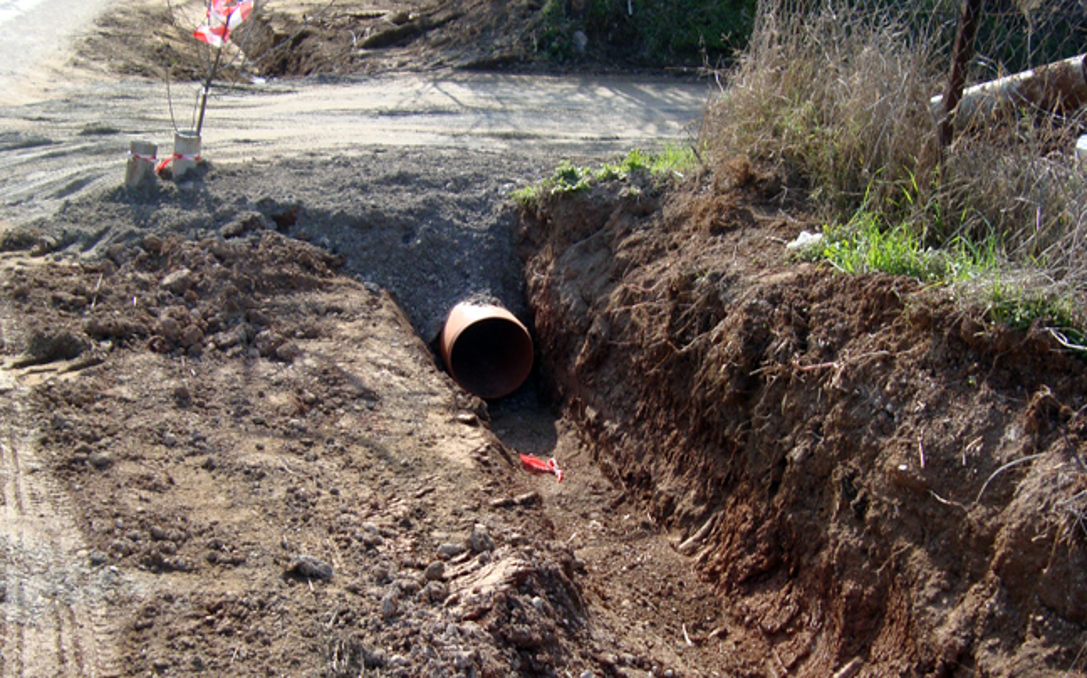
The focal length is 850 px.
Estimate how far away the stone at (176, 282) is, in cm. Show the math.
Edges: (160, 281), (192, 281)
Physical span ≈ 20.6 cm
Span in pixels = 192 - 160 = 32 px
Depth = focal length × physical span / span in pixels = 850 × 20.6 / 32 = 547.2 cm
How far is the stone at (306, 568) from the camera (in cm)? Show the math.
Edges: (286, 568), (333, 573)
Physical span ≈ 19.4 cm
Span in pixels = √((333 - 286)² + (573 - 568)²) = 47 px
Depth = focal length × physical span / span in pixels = 850 × 19.4 / 47 = 350.9 cm
